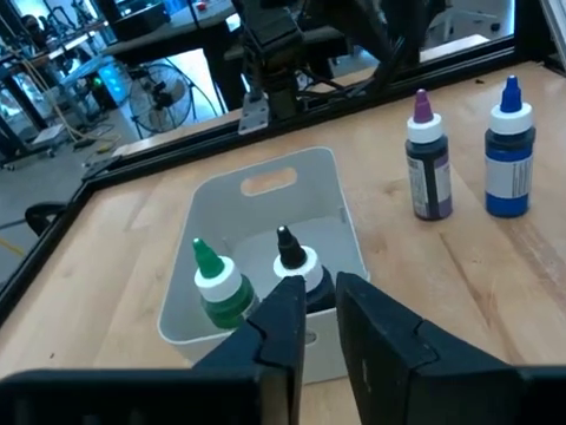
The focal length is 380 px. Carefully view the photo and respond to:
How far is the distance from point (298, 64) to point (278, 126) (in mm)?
98

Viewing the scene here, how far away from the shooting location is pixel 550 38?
1.656 feet

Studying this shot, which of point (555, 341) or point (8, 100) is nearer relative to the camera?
point (555, 341)

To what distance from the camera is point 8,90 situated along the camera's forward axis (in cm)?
370.8

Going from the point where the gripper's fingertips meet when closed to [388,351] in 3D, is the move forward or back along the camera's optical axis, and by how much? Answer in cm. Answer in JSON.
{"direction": "back", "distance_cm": 4.2}

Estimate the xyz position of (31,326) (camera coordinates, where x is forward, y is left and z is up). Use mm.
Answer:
(414, 277, -125)

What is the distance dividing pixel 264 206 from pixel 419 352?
33.3 centimetres

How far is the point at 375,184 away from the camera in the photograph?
0.43 m

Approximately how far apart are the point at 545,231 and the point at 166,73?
334.2 cm

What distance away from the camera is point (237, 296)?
9.35 inches

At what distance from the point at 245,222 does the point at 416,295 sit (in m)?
0.18

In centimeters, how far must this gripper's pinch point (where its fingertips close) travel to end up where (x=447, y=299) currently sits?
21.4

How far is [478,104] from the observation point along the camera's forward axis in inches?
19.42

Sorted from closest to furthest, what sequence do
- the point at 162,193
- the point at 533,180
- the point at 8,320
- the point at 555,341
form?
1. the point at 555,341
2. the point at 533,180
3. the point at 8,320
4. the point at 162,193

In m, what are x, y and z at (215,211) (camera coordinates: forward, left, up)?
(0.378, 0.067, 0.000)

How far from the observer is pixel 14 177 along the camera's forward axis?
139.47 inches

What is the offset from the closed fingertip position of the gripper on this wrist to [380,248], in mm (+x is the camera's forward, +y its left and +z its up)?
(237, -79, -12)

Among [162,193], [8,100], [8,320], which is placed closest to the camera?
[8,320]

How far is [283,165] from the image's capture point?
37.0 cm

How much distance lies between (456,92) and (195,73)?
3.15 metres

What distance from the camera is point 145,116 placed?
3255mm

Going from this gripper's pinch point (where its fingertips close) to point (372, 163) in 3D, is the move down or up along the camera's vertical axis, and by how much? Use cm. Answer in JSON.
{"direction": "up", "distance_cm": 7.9}

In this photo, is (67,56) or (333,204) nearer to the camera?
(333,204)

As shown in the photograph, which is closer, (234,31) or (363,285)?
(363,285)

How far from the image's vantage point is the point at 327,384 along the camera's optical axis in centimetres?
26.1

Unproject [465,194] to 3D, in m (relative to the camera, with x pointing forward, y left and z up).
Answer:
(0.369, -0.176, 0.018)

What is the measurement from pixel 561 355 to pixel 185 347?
22.8 cm
